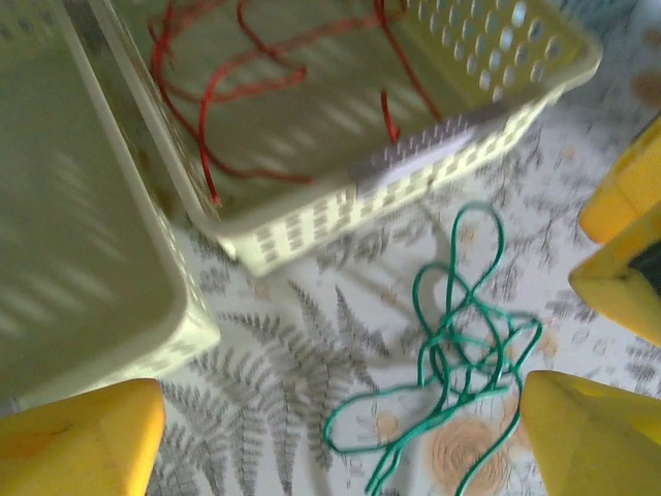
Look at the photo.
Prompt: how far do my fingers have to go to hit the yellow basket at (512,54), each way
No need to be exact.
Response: Right 103 mm; up 72 mm; forward 193 mm.

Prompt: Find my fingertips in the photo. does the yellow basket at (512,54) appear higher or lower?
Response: Higher.

